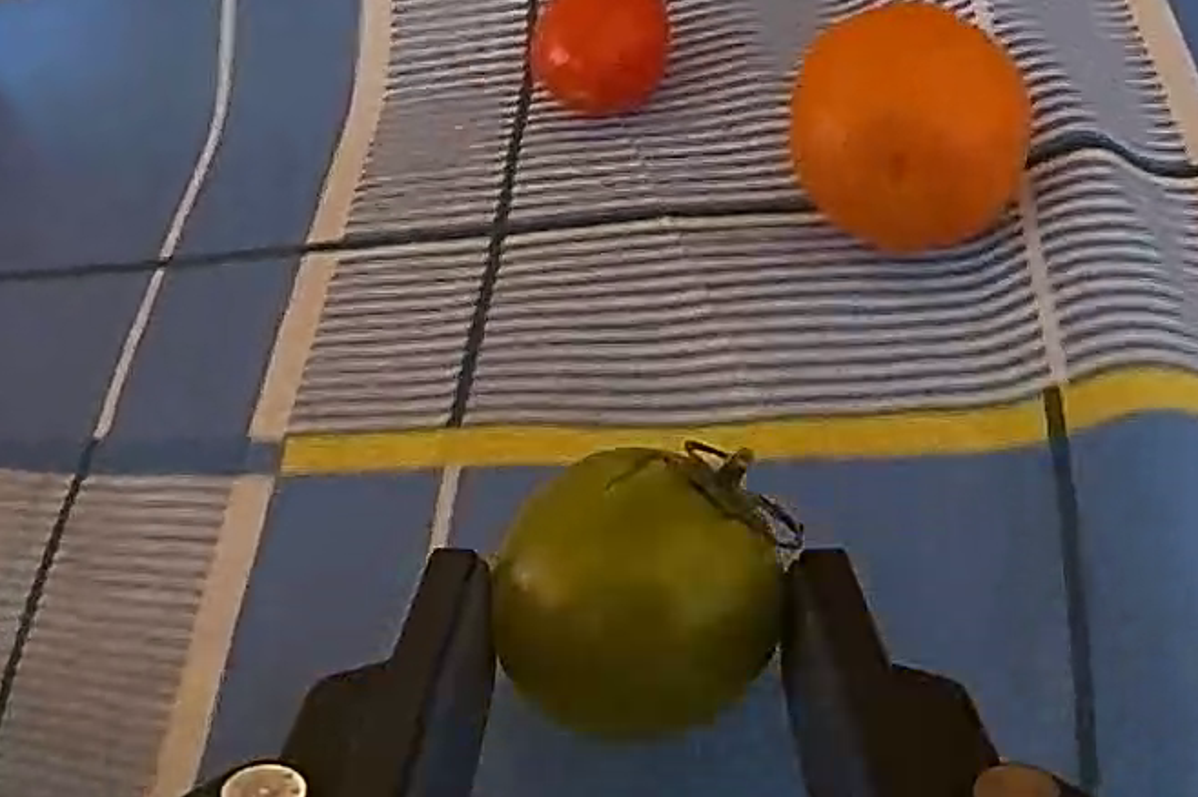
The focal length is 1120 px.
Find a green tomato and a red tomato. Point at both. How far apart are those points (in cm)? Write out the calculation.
Green tomato: pixel (638, 590), depth ≈ 10.7 cm
Red tomato: pixel (601, 40), depth ≈ 20.5 cm
Difference across the image ≈ 7.5 cm
Depth difference = 20.5 − 10.7 = 9.8 cm
Straight-line distance = √(difference across the image² + depth difference²) = √(7.5² + 9.8²) = 12.3 cm
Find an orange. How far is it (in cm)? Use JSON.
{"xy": [911, 126], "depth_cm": 16.1}
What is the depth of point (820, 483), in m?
0.159
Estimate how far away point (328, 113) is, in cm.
23.9
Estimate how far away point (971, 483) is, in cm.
15.2
